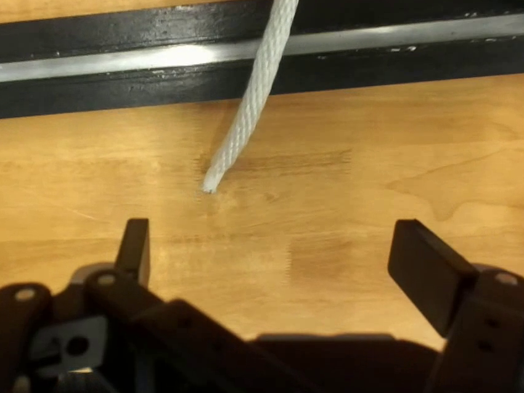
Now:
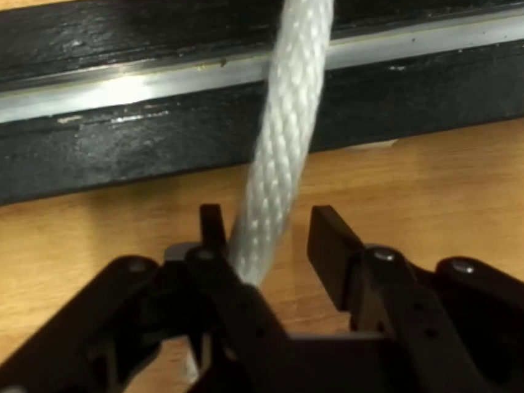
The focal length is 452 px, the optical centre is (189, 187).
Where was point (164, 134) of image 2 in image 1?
[201, 82]
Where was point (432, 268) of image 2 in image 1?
[337, 149]
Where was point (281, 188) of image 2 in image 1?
[251, 116]
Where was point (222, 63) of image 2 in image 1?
[233, 47]
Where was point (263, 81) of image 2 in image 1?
[253, 58]
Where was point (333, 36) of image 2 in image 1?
[293, 36]
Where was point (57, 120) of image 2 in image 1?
[151, 71]
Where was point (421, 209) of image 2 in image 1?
[339, 117]
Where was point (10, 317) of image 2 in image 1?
[117, 152]
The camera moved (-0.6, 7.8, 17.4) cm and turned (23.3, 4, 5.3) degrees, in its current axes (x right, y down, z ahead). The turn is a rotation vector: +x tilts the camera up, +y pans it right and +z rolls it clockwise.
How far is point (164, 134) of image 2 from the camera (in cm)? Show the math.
Match in image 1: (201, 82)
Lens distortion: small
With the camera's turn undone = (201, 82) rotated by (-23.3, -4, -5.3) degrees = (168, 269)
Disparity in y = 269 - 134 = 135 px
Pixels from centre = 269 - 187 = 82 px
Depth = (focal length · move down - pixels from centre · move ahead) / disparity = (452 · 7.8 - 82 · 17.4) / 135 = (3525.6 - 1426.8) / 135 = 2098.8 / 135 = 15.5 cm
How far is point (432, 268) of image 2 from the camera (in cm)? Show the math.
Match in image 1: (337, 149)
Lens distortion: small
With the camera's turn undone = (337, 149) rotated by (-23.3, -4, -5.3) degrees = (313, 324)
Disparity in x = 313 - 432 = -119 px
Pixels from centre = 313 - 189 = 124 px
Depth = (focal length · move right - pixels from centre · move ahead) / disparity = (452 · (-0.6) - 124 · 17.4) / (-119) = (-271.2 - 2157.6) / (-119) = -2428.8 / (-119) = 20.4 cm
